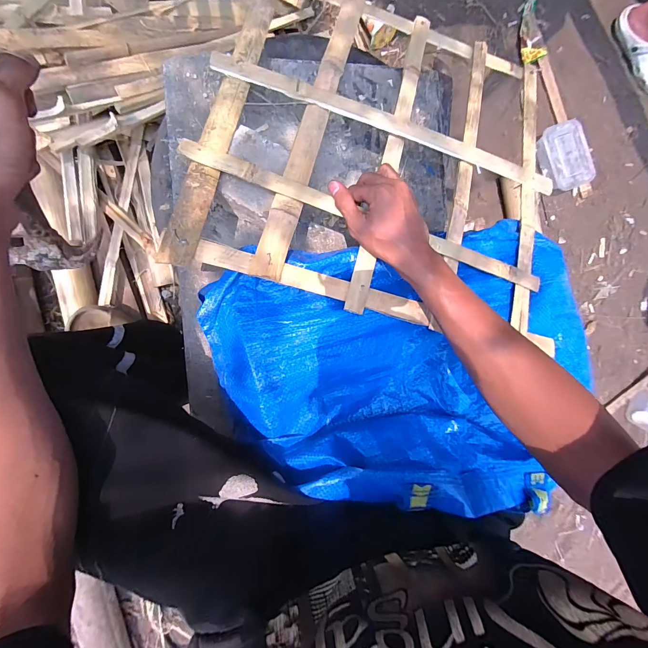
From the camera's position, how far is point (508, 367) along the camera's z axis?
316 millimetres

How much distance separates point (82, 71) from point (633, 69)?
4.529ft

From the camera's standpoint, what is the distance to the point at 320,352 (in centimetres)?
40.5

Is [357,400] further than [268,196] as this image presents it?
Yes

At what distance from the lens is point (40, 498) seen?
0.676 ft

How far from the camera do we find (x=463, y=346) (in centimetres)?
34.7

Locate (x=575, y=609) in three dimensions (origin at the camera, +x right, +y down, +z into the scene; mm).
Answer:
(144, 164, 207)

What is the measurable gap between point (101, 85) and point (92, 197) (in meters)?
0.189

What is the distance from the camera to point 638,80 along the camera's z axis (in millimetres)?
926

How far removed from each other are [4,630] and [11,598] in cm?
1.4

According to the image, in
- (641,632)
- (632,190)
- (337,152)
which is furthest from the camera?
(632,190)

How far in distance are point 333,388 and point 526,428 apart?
0.685 ft

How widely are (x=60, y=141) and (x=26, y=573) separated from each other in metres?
0.565

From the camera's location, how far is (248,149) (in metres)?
0.388

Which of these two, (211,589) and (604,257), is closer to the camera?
(211,589)

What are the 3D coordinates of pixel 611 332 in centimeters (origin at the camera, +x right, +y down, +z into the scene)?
(84.2, 1.8, 99.9)

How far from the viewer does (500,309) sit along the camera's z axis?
453 mm

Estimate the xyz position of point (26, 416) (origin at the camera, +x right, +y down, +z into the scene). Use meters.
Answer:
(-0.193, 0.059, 0.202)

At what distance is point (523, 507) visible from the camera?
424 millimetres

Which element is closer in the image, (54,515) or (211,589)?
(54,515)

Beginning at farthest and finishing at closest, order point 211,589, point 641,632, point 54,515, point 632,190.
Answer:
point 632,190 → point 211,589 → point 54,515 → point 641,632

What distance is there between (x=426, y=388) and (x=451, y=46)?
1.817ft

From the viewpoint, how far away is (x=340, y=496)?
0.347m
